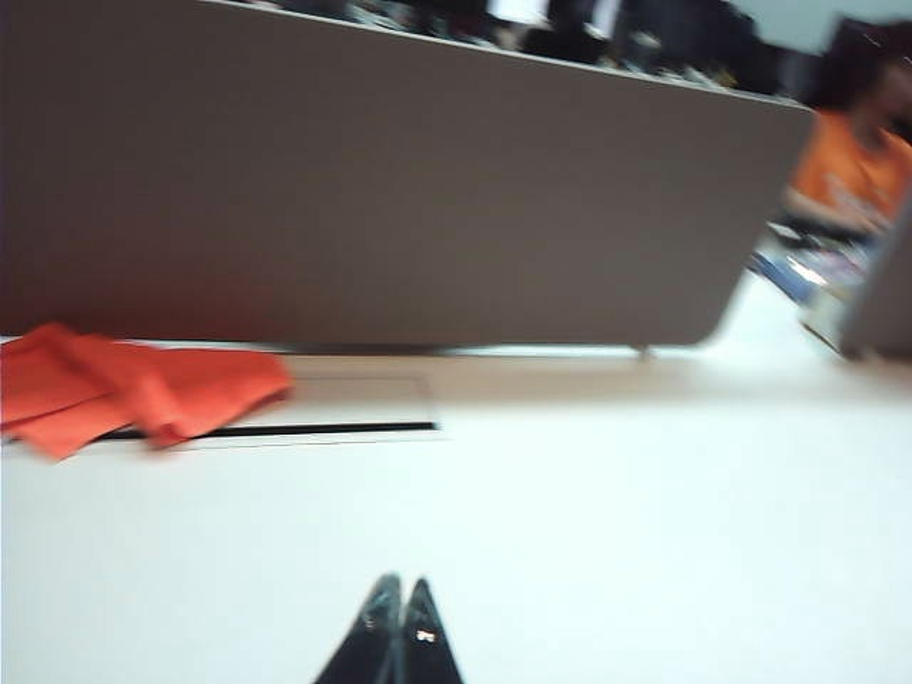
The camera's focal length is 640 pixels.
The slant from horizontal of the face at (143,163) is 86°.
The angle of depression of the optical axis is 29°.
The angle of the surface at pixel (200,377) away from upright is 85°.
